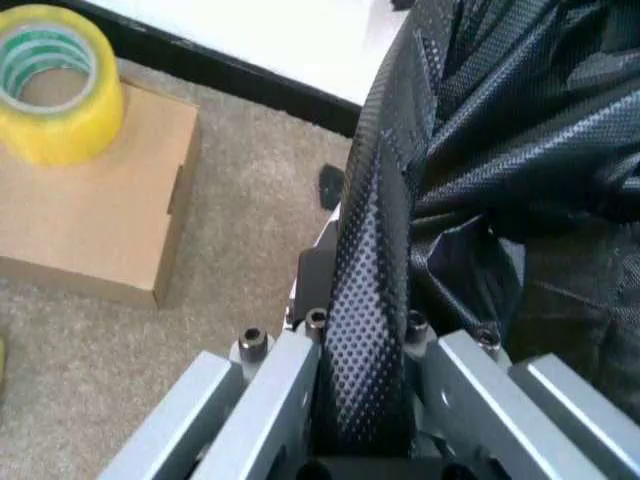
Say whether the surface at column 231, row 126 is located less than 31 centimetres from the camera that shot this. Return a boolean.
Answer: false
What depth does the camera see the surface at column 188, row 452 at?
Answer: roughly 6.6 centimetres
Does the surface at column 264, row 37 sit beyond the 100 centimetres mark from the camera? Return a boolean.
Answer: false
camera to the surface at column 444, row 408 distance pls
Answer: roughly 8.2 centimetres
Depth-wise, the surface at column 248, row 26 or the surface at column 40, row 355: which comes first?
Answer: the surface at column 40, row 355
